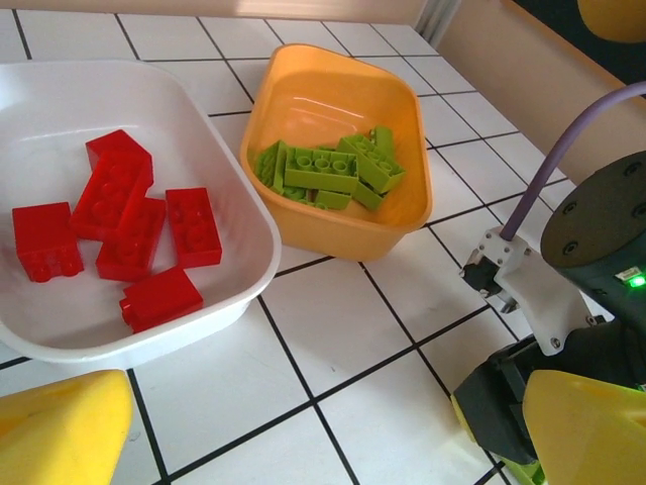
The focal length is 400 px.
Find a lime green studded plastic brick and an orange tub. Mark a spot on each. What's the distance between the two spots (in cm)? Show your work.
Lime green studded plastic brick: at (380, 171), depth ≈ 36.1 cm
Orange tub: at (321, 96), depth ≈ 46.9 cm
Offset in the image plane ≈ 12.0 cm
Depth offset = 46.9 - 36.1 = 10.8 cm
Distance = sqrt(offset in the image plane^2 + depth offset^2) = sqrt(12.0^2 + 10.8^2) = 16.1 cm
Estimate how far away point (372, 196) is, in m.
0.379
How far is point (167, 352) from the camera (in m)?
0.250
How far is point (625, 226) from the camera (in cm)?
13.7
